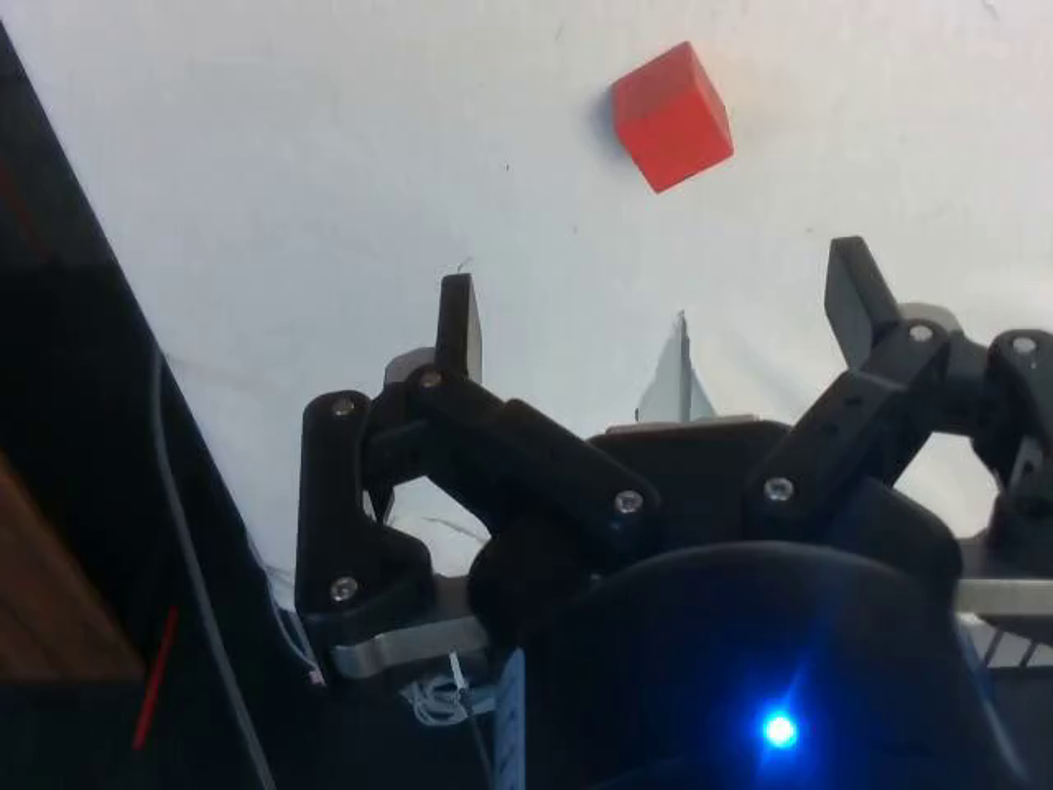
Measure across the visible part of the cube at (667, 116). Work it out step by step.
Actual size ≈ 6.6 cm
Edges: (640, 66), (698, 173)
Size in the image = √((698 − 640)² + (173 − 66)²) = 122 px
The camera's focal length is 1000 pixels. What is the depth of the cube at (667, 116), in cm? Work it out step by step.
Distance = focal length × actual size / size in the image = 1000 × 6.6 / 122 = 54.1 cm
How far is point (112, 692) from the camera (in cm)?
115.7
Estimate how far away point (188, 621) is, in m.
1.21
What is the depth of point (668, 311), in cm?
68.9
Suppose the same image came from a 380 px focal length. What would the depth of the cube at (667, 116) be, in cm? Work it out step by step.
Distance = focal length × actual size / size in the image = 380 × 6.6 / 122 = 20.6 cm
